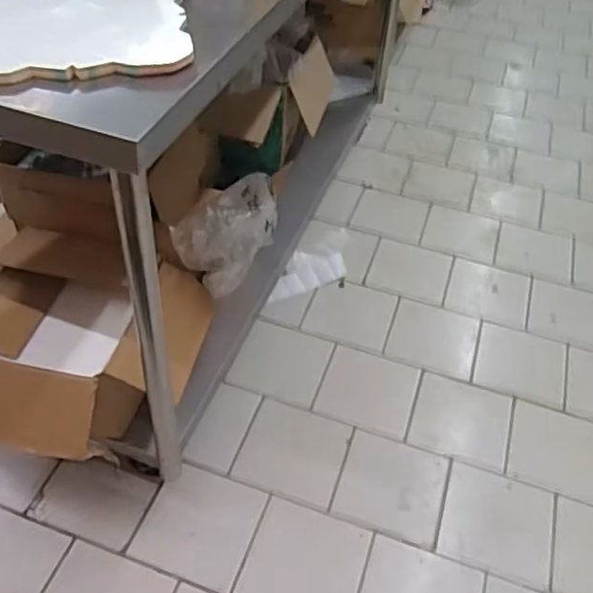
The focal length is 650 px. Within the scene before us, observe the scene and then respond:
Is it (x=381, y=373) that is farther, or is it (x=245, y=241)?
(x=381, y=373)

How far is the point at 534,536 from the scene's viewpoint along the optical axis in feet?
4.094

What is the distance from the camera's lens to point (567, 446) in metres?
1.397

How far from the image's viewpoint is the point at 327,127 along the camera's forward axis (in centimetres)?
175.9

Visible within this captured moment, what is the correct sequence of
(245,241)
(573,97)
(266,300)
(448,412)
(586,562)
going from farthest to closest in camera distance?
(573,97), (266,300), (448,412), (586,562), (245,241)

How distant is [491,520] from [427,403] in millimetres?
276

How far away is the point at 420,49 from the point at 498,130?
595 millimetres

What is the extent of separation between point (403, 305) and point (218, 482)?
657 mm

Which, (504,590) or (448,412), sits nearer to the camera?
(504,590)

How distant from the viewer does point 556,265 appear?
180.9cm

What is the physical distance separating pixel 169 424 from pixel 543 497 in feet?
2.503

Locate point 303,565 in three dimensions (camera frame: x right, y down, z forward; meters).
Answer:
(0.012, 0.482, 1.194)

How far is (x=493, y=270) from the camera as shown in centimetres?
178.3

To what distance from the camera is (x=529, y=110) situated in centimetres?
245.1

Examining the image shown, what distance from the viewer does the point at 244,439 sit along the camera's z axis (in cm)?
135.6

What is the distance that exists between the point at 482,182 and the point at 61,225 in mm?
1313

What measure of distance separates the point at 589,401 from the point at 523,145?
43.05 inches

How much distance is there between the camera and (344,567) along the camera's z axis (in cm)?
119.8

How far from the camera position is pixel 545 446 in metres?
1.393

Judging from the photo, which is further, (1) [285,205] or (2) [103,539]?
(1) [285,205]

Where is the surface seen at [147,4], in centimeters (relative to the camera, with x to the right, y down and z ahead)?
(-18.0, -35.4, 77.6)

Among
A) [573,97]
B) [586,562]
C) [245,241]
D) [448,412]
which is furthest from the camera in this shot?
[573,97]

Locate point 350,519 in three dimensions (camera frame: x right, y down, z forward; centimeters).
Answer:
(10.2, 42.1, 125.4)
